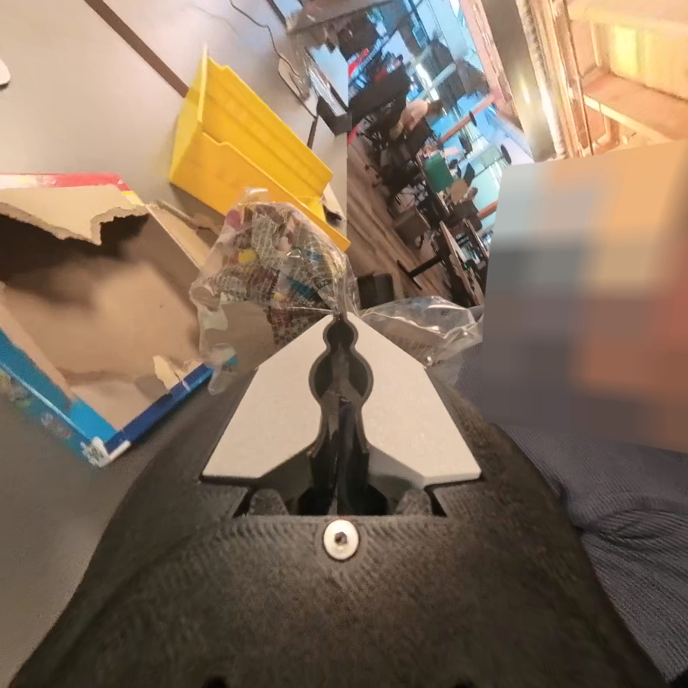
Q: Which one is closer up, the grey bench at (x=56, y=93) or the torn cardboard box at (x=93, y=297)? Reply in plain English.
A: Should be the torn cardboard box.
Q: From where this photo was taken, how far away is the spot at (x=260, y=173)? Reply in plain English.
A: 38.7cm.
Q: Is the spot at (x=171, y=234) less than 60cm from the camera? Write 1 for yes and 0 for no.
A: 1
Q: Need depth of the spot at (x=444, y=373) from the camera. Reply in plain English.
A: I'd say 39.7cm.
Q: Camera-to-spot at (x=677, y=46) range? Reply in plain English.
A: About 325.6cm.
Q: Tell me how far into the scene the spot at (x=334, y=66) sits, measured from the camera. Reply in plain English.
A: Its depth is about 172.2cm.
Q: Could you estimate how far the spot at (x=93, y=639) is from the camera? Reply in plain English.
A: It's 4.1cm away.
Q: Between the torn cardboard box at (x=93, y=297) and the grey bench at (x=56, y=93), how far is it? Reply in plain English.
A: Around 25.7cm, point to point.
